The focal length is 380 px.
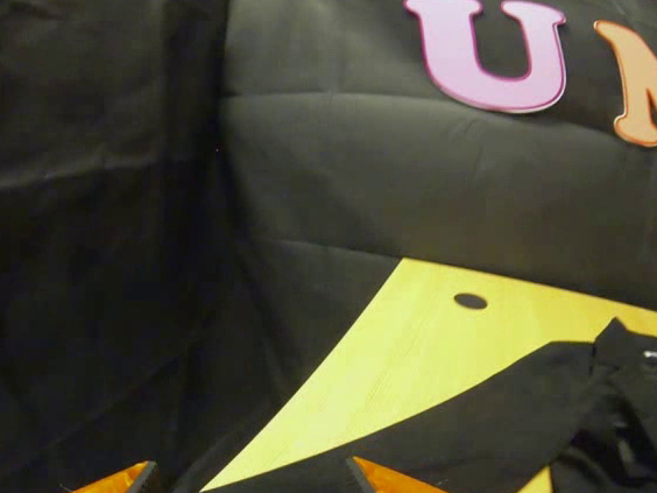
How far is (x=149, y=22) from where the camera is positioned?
46.8cm

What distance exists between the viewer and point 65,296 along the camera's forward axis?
1.229 feet

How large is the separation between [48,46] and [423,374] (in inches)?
24.84

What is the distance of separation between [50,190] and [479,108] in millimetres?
712

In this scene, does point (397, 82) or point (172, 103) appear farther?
point (397, 82)

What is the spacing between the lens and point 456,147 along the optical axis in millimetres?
659

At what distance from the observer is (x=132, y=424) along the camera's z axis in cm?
49.3

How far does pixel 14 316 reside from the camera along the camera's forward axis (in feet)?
0.98

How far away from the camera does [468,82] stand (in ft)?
2.04

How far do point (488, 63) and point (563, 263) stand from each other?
45.3 cm

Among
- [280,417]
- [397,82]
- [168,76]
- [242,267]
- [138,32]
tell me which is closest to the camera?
[280,417]

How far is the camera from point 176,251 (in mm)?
596

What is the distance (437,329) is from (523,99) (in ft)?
1.71

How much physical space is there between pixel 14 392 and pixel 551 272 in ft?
2.96

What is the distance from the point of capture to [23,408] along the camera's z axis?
29.6 centimetres

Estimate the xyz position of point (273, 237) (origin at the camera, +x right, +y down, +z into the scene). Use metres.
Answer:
(-0.126, -0.025, 0.844)

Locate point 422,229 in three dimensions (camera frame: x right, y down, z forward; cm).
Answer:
(18.8, -4.3, 72.4)

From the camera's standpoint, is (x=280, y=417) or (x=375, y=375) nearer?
(x=280, y=417)

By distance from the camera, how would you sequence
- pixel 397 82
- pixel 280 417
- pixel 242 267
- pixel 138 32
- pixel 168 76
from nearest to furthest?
1. pixel 280 417
2. pixel 138 32
3. pixel 168 76
4. pixel 397 82
5. pixel 242 267

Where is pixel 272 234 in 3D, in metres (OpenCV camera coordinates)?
(-0.128, -0.031, 0.841)

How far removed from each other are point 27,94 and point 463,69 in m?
0.71

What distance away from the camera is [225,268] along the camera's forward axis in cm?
82.2

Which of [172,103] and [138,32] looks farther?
[172,103]
